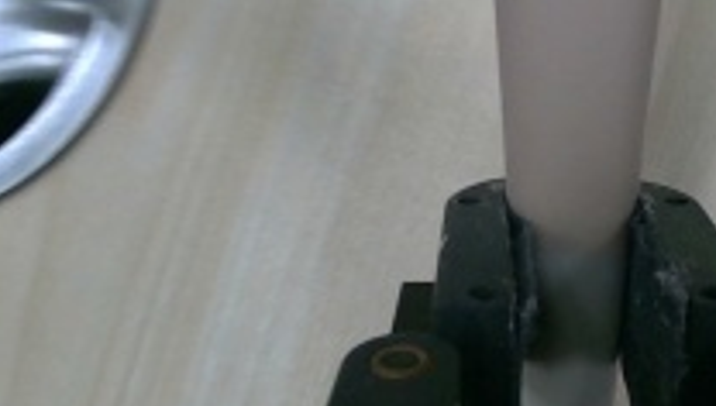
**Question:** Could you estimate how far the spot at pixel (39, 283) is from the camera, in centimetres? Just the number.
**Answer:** 19.9

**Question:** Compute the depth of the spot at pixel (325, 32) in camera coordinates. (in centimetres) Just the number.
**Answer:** 17.5

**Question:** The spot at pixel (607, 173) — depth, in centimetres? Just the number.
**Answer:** 8.2

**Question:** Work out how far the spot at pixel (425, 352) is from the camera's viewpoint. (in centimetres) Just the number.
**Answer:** 7.3

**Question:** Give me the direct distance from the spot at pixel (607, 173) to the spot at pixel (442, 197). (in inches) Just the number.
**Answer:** 3.5

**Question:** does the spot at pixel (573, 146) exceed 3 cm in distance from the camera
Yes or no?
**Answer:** Yes

